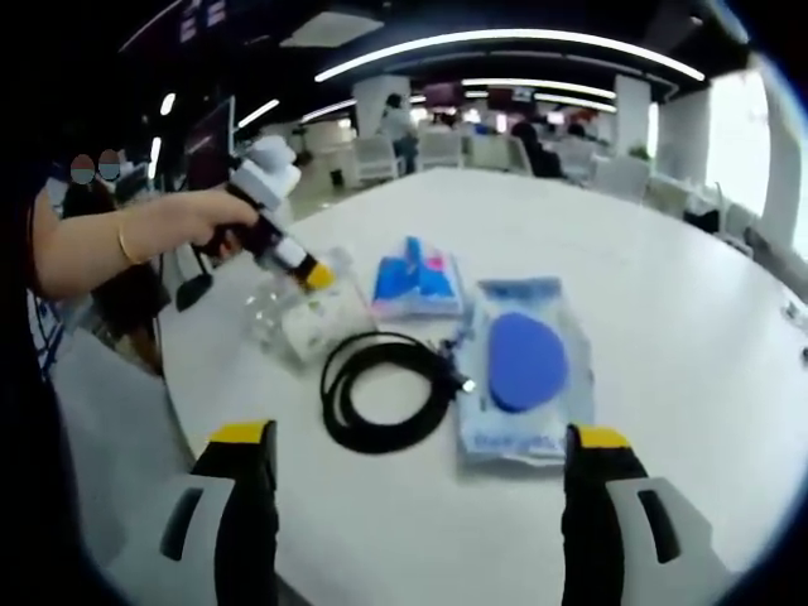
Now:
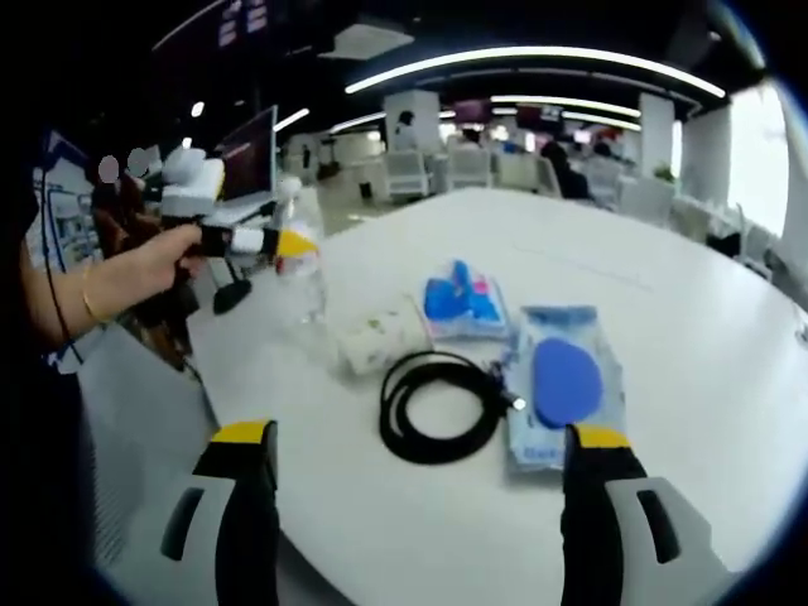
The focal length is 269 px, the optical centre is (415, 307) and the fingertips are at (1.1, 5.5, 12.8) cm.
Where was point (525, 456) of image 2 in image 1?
[476, 444]
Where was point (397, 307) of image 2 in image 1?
[338, 287]
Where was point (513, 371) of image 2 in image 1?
[465, 350]
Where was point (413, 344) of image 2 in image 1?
[354, 324]
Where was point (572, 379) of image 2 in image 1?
[532, 357]
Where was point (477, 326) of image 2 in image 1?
[429, 303]
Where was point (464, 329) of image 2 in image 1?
[415, 307]
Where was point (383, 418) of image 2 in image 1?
[326, 405]
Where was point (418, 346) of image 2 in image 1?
[360, 327]
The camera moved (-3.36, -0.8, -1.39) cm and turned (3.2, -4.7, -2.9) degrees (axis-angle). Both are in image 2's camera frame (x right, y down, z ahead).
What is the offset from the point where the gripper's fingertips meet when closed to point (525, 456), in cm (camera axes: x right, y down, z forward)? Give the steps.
In image 1: (476, 444)
Lens distortion: too large to triangulate
Depth ≈ 16.3 cm
Right of the camera ≈ 8.1 cm
Down from the camera ≈ 10.9 cm
Offset = (right, down, depth) − fingertips = (8.1, 10.9, 16.3) − (1.1, 5.5, 12.8) = (7.0, 5.4, 3.5) cm
Is that point where the fingertips would close? no
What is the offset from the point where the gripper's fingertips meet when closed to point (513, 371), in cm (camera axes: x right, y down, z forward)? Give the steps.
In image 1: (465, 350)
Lens distortion: too large to triangulate
Depth ≈ 25.1 cm
Right of the camera ≈ 9.8 cm
Down from the camera ≈ 6.4 cm
Offset = (right, down, depth) − fingertips = (9.8, 6.4, 25.1) − (1.1, 5.5, 12.8) = (8.7, 0.9, 12.3) cm
Is that point where the fingertips would close? no
